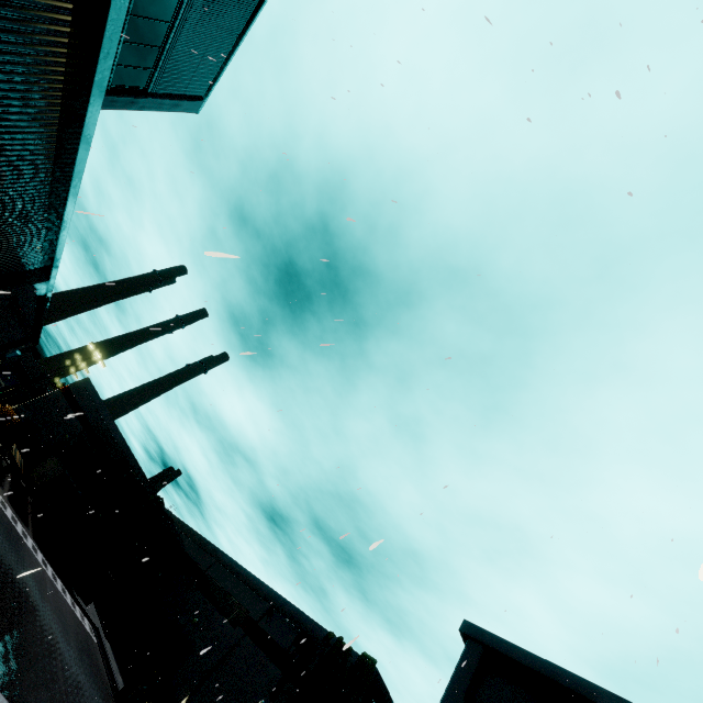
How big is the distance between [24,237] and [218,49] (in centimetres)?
1427

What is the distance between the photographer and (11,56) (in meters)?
2.06

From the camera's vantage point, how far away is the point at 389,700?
21.5 metres

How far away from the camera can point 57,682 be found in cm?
1557

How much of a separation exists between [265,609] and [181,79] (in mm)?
34910

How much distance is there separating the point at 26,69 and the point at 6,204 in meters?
2.02

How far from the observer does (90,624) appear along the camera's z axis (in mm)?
29844

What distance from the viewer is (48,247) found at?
4691 millimetres

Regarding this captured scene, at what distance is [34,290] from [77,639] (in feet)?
95.5

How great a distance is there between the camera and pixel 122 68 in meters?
13.2

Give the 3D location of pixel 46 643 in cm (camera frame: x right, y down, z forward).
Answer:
(-1496, 1431, 1725)

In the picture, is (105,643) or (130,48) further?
(105,643)

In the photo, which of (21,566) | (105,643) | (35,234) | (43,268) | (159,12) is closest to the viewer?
(35,234)

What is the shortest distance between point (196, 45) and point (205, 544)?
4405 centimetres

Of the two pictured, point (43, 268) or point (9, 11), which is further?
point (43, 268)

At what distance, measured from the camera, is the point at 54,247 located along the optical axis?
449cm

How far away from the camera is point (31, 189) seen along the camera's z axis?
11.3 feet

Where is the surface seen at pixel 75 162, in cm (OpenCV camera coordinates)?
(-222, -152, 283)

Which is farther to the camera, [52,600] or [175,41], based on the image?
[52,600]

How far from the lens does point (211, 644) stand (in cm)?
2736

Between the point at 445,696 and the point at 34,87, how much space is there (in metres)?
26.8

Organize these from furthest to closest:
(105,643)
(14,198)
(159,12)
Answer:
(105,643)
(159,12)
(14,198)

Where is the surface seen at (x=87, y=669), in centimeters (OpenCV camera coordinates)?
(-1587, 1910, 2111)
